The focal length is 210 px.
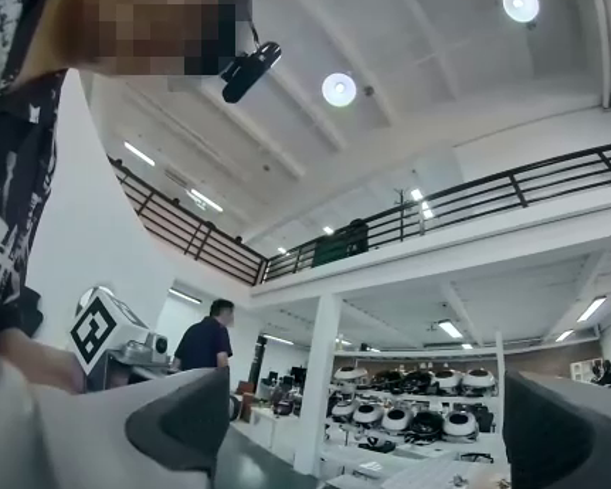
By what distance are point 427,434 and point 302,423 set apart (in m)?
1.595

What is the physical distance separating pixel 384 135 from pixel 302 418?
17.979 ft

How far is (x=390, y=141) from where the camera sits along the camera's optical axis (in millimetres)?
4156

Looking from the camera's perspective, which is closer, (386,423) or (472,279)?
(386,423)

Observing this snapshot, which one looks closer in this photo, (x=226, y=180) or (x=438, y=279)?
(x=438, y=279)

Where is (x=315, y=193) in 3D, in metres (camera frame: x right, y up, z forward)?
(0.224, 1.270, 5.352)

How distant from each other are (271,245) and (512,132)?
311.80 inches

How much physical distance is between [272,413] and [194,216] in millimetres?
4184

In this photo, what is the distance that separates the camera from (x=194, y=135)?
5.781m

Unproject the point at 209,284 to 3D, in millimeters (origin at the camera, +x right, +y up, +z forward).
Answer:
(-2054, -792, 4475)

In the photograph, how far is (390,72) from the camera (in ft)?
11.597

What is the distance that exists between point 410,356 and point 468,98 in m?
4.862

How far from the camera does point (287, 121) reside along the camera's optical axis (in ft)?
16.690

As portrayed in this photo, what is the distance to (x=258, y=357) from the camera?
7937 millimetres

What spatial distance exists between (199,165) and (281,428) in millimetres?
7466

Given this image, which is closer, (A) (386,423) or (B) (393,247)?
(A) (386,423)

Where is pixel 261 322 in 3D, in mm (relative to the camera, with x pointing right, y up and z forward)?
(-1374, -2290, 6253)

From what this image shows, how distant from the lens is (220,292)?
15.006 ft

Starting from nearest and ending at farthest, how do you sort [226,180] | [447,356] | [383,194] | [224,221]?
[447,356] → [383,194] → [226,180] → [224,221]

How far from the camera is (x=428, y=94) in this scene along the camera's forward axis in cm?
355.5

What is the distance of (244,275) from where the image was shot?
5.234 m

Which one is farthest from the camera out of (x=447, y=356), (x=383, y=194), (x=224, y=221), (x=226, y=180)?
(x=224, y=221)

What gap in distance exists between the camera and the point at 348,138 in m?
5.101
